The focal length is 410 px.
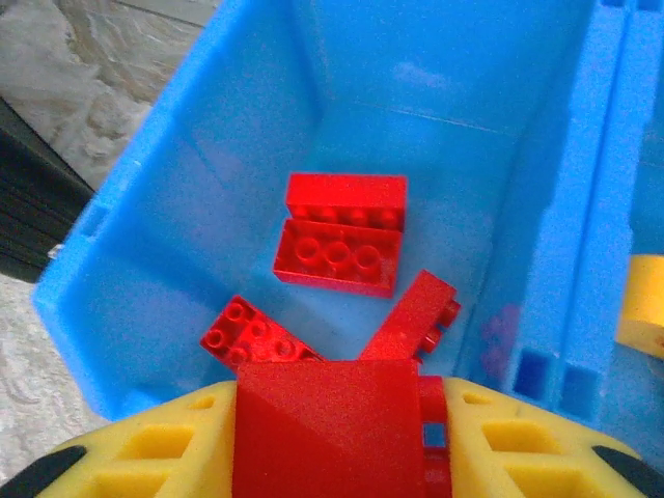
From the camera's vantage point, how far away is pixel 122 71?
13.02 inches

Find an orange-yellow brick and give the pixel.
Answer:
[646,306]

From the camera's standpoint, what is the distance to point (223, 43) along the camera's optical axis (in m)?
0.164

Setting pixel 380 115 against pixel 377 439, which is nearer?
pixel 377 439

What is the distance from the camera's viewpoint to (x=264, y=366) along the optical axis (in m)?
0.084

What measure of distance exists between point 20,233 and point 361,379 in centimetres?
21.7

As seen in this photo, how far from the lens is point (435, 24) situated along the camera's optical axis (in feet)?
0.671

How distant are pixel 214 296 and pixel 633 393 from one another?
20.8 centimetres

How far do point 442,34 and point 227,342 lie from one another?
0.192 metres

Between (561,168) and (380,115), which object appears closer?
(561,168)

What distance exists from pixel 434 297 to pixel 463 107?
0.126 meters

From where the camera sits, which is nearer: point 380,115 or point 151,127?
point 151,127

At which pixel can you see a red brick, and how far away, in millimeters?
[326,425], 78 millimeters

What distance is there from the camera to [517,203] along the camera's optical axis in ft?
0.584

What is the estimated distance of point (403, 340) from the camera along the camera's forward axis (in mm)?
182

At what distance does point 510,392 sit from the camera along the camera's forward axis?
0.098 meters

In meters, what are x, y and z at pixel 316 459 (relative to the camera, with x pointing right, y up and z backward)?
(-0.003, -0.039, -0.076)

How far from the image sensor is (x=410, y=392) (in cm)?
7.9

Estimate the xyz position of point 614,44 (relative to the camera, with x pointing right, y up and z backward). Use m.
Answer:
(0.093, 0.068, -0.132)
